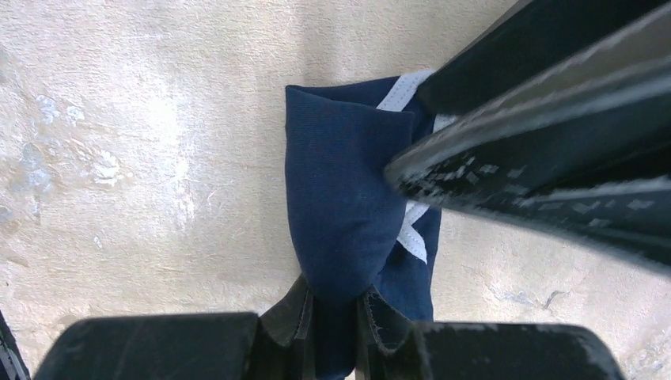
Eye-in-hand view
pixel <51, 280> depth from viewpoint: 13.8 centimetres
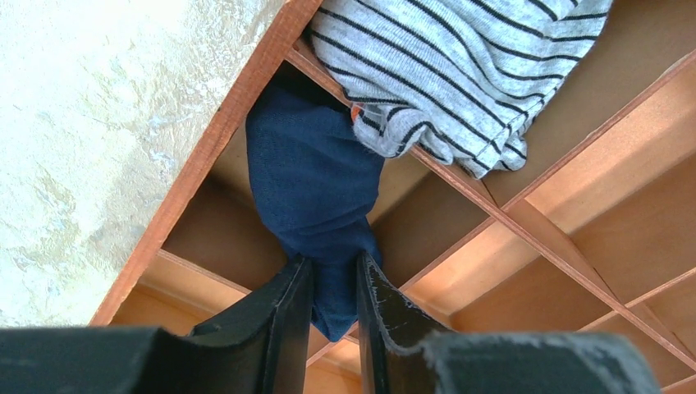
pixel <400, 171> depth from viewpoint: 16.0 centimetres
